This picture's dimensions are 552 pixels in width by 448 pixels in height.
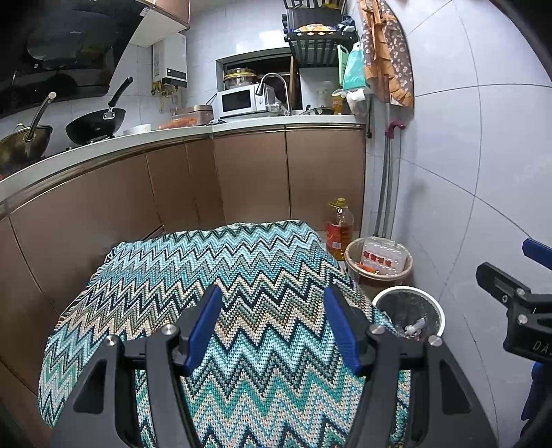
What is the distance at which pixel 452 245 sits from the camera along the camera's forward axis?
47.6 cm

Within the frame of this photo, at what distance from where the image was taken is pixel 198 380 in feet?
0.681

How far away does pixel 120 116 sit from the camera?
653 mm

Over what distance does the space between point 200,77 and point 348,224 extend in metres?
1.738

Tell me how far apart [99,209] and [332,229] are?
1.077 metres

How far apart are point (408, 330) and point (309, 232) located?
48.5cm

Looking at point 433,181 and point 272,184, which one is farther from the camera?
point 272,184

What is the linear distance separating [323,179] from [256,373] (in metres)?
1.115

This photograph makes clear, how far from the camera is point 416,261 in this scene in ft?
2.406

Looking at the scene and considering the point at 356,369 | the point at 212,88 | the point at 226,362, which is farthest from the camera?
the point at 212,88

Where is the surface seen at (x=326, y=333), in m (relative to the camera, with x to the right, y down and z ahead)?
(0.075, 0.142, 0.265)

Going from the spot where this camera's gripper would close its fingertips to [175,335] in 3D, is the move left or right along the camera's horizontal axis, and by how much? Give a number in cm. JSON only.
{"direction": "left", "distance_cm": 3.8}

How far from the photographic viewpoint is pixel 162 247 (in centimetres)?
52.4

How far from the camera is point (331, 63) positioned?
1.166 meters

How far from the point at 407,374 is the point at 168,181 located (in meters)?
0.969

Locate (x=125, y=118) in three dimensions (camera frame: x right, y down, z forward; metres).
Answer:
(-0.984, -0.762, 1.001)

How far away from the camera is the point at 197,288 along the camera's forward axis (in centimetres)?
37.7

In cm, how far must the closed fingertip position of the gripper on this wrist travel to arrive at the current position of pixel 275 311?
20.5

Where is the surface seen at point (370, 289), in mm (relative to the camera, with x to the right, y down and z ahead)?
(342, 201, 673)

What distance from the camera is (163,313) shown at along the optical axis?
31.5 cm

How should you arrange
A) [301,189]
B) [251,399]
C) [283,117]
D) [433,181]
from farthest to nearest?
[301,189], [283,117], [433,181], [251,399]

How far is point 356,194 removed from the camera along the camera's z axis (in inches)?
46.45

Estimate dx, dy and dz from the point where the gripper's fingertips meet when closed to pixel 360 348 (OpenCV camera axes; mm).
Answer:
(33, 9, -64)

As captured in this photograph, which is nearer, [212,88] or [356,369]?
[356,369]

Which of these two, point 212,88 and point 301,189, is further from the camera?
point 212,88

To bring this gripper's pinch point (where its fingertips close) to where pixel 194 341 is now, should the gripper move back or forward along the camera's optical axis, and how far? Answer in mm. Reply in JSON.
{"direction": "back", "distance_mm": 60}

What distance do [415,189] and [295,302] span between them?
762 mm
